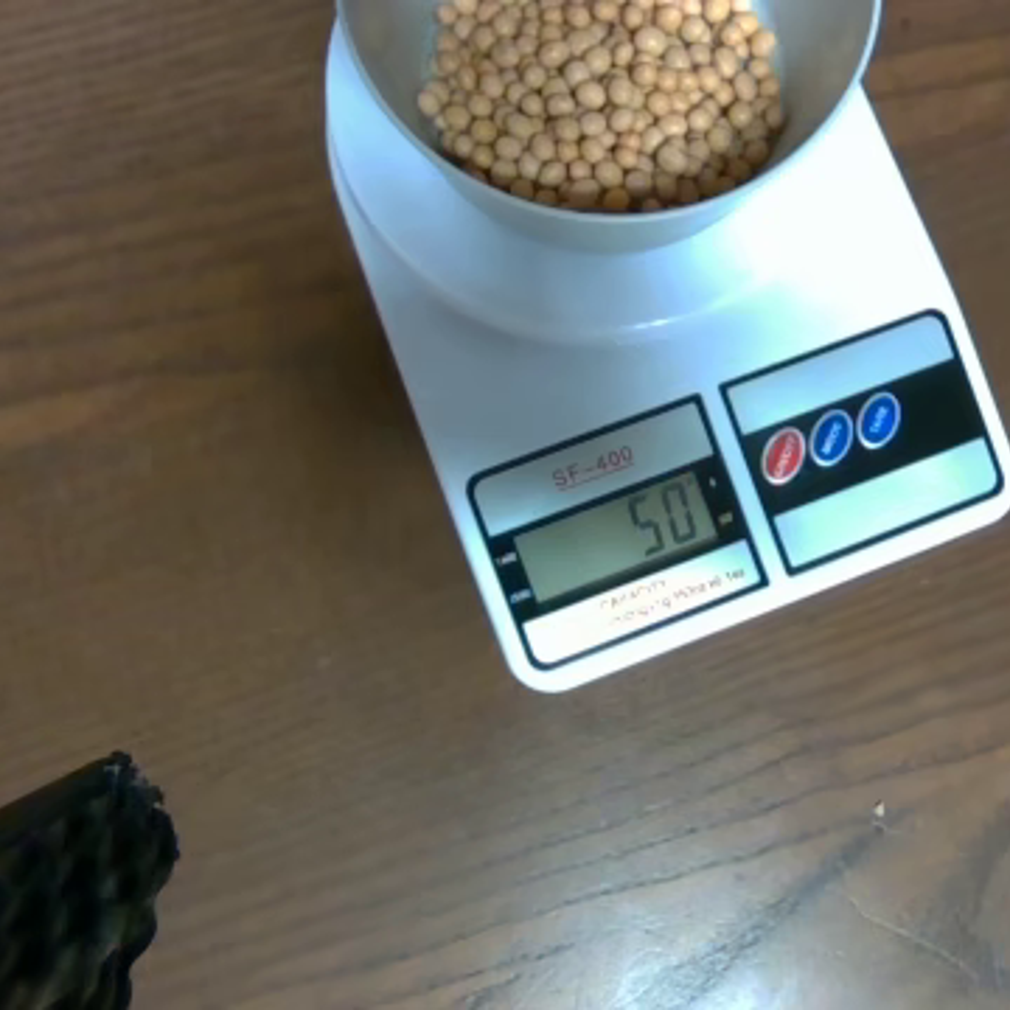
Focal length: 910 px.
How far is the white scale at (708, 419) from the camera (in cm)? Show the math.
Physical size ≈ 15.2 cm
Opposite edges: (404, 378), (908, 195)
Size in the image = sqrt((908 - 404)^2 + (378 - 195)^2) = 536 px
Depth = focal length * physical size / size in the image = 910 * 15.2 / 536 = 25.8 cm
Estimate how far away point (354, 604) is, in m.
0.257
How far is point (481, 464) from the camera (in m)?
0.244
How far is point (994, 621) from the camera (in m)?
0.271
